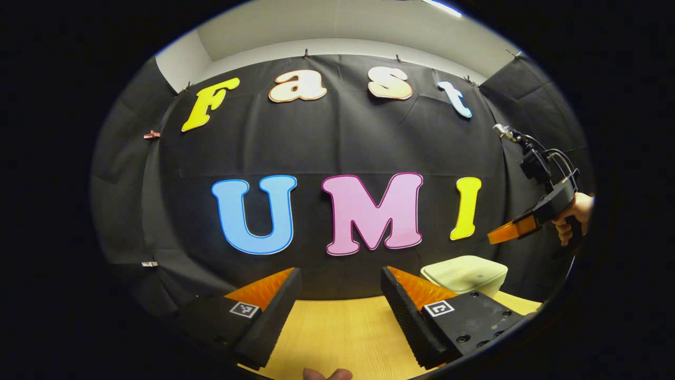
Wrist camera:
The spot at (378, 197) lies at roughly 58.2 centimeters from the camera.
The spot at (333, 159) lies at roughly 57.8 centimeters from the camera.
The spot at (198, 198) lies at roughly 54.4 centimeters from the camera.
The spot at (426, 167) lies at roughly 58.5 centimeters from the camera.
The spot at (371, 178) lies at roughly 58.2 centimeters from the camera.
